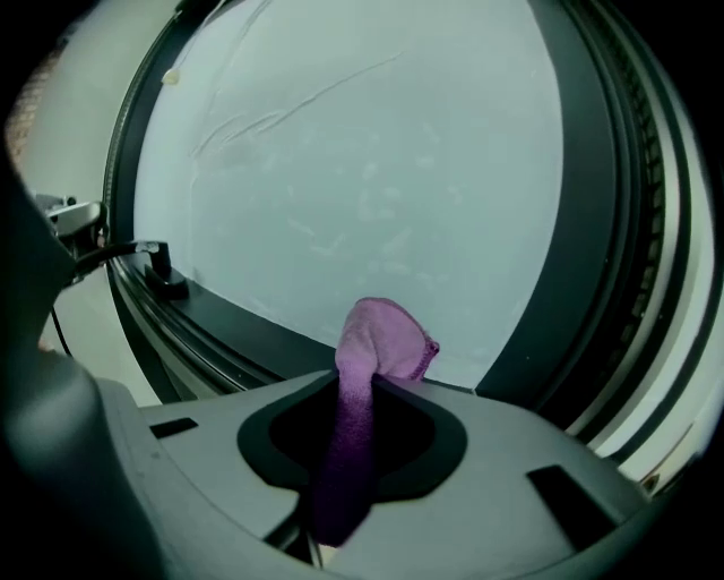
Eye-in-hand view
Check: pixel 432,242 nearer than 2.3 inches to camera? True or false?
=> false
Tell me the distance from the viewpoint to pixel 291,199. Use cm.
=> 12.5 centimetres
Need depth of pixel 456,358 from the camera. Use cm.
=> 13.3 centimetres
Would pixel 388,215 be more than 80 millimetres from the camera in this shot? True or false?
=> true
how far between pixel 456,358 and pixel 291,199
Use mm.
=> 194 millimetres
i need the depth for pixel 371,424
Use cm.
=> 8.7 centimetres
